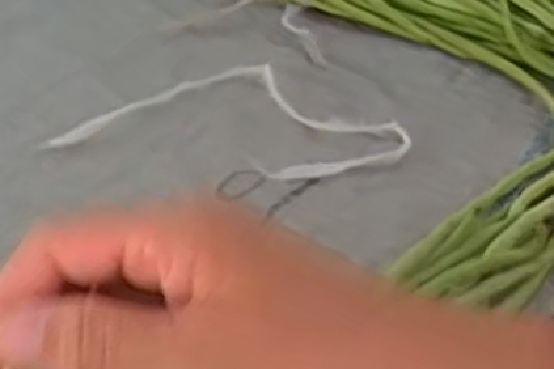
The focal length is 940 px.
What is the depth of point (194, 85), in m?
0.499
